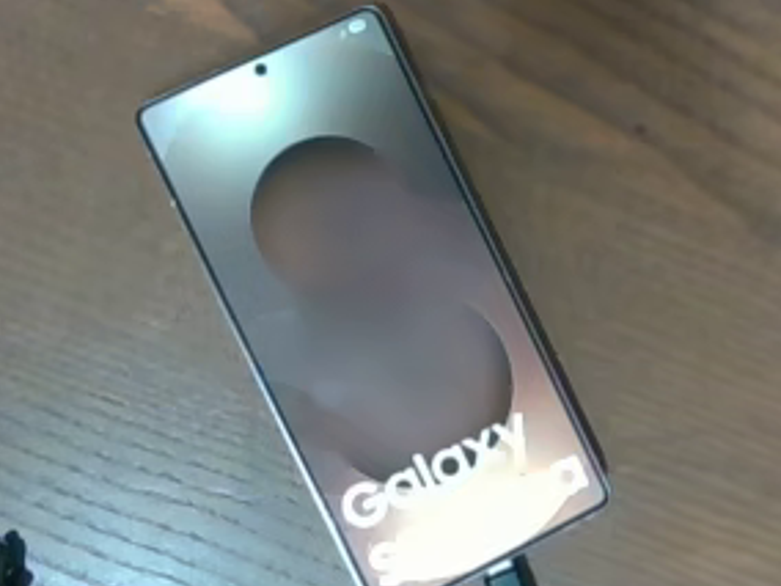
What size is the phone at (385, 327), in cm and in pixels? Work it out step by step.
Physical size ≈ 16.1 cm
Edges: (255, 57), (498, 560)
Size in the image = √((498 - 255)² + (560 - 57)²) = 559 px
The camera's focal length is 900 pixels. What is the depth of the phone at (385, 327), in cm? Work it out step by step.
Distance from the camera = focal length × physical size / size in the image = 900 × 16.1 / 559 = 25.9 cm
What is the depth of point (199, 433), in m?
0.259
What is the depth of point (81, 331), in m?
0.256
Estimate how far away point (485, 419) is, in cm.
26.1
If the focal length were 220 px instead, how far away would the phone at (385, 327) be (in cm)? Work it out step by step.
Distance from the camera = focal length × physical size / size in the image = 220 × 16.1 / 559 = 6.3 cm
